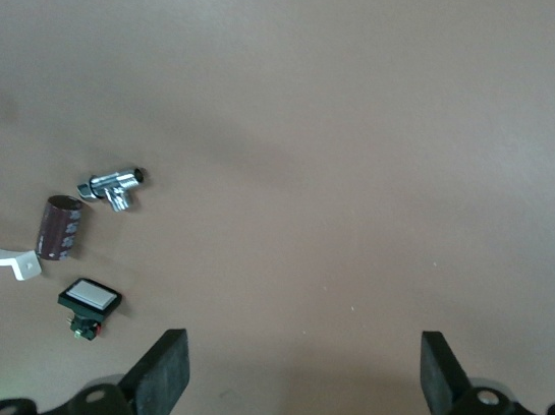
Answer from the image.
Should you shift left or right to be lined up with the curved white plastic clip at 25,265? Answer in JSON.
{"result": "left"}
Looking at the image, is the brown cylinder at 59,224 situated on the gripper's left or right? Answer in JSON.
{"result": "left"}
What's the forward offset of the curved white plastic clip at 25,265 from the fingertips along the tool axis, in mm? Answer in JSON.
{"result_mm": 241}
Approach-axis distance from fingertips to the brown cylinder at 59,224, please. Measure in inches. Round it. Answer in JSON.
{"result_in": 9}
